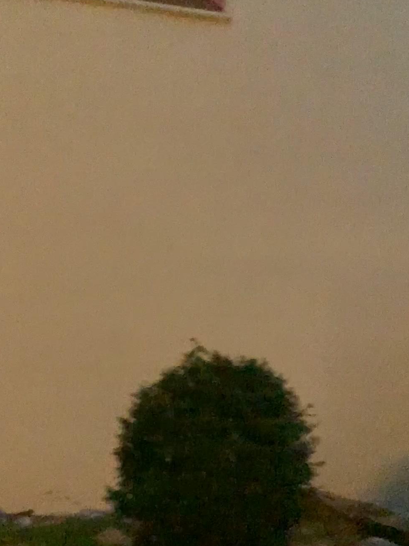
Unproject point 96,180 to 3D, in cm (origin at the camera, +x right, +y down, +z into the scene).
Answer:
(-78, -66, 484)

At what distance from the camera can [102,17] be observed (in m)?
4.95

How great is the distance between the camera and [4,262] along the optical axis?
15.2 ft

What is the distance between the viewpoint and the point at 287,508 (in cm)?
291

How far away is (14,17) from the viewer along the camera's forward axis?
15.7ft

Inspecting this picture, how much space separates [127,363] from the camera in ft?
15.7

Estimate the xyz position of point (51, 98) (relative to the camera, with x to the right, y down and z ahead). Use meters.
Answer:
(-1.08, -1.23, 4.81)

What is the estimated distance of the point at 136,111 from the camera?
4.97 m

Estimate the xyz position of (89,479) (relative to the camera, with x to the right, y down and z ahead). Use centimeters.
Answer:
(-79, 143, 460)

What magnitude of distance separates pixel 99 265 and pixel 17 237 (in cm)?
60

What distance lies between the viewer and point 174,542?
2.99 meters

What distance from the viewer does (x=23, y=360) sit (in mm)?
4600

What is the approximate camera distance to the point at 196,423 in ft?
9.45

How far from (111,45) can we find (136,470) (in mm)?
3202

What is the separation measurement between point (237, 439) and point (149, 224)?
240 cm

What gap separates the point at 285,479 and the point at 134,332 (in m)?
2.15
